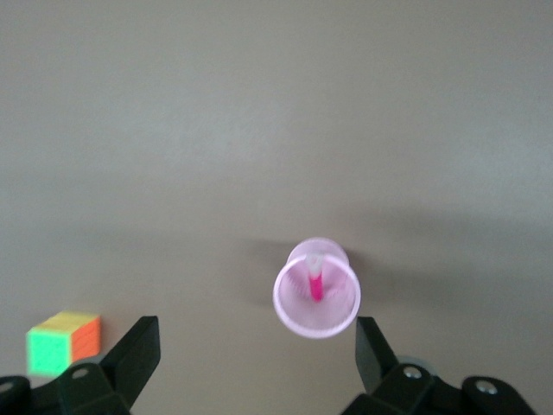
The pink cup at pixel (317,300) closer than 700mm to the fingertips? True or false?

True.

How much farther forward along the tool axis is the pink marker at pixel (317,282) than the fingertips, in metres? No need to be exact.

0.22m ahead.

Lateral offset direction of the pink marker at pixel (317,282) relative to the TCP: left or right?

My answer: right.

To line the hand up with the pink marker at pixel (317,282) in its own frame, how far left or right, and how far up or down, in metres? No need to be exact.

Aligning the claw with the pink marker at pixel (317,282) in the tool frame takes 0.05m to the right and 0.04m down.

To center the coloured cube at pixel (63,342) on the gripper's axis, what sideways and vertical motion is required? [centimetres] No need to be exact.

The alignment correction needed for the coloured cube at pixel (63,342) in the gripper frame is 27cm to the left and 13cm down.

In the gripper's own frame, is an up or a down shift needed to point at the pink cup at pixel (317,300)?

In the gripper frame, the vertical direction toward the pink cup at pixel (317,300) is down.

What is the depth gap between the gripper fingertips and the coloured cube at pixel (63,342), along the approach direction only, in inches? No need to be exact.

Roughly 10in ahead of the tips.

